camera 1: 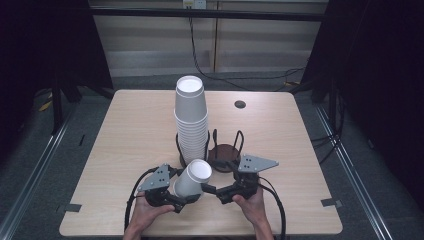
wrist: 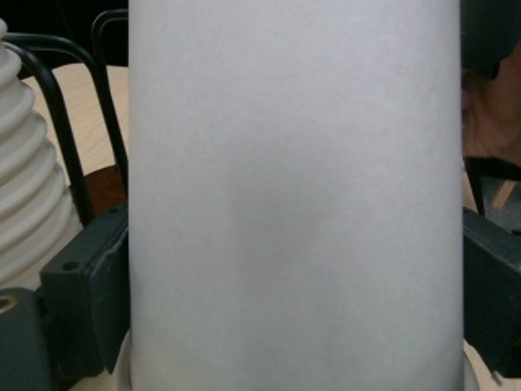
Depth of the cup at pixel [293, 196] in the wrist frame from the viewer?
0.054 meters

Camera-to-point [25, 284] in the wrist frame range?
0.131 meters

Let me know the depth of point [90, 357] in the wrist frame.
0.065 meters

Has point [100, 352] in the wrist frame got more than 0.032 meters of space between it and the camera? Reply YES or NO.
YES

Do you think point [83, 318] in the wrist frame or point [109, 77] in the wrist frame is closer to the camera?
Point [83, 318] in the wrist frame

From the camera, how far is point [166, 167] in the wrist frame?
0.060 meters

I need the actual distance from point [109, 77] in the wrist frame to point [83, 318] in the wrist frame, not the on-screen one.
0.553 meters

